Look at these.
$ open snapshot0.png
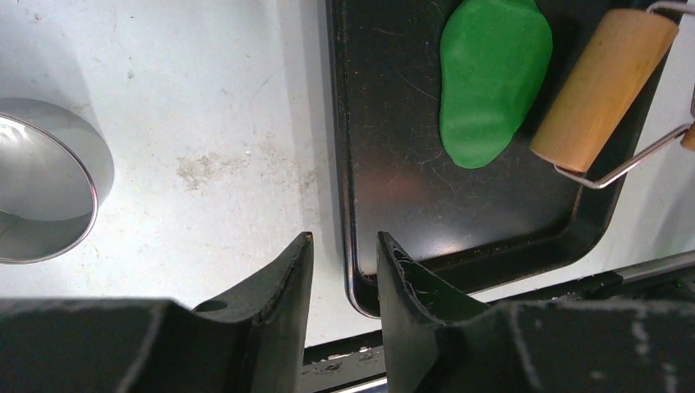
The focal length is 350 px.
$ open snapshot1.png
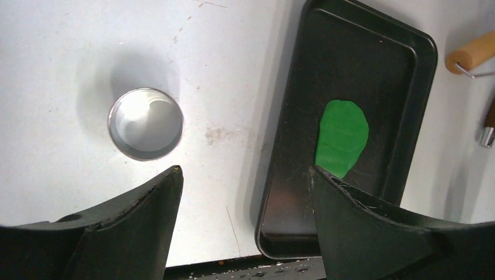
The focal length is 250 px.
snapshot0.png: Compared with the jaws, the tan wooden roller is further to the right in the image.
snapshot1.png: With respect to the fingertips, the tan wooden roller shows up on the right side of the frame.
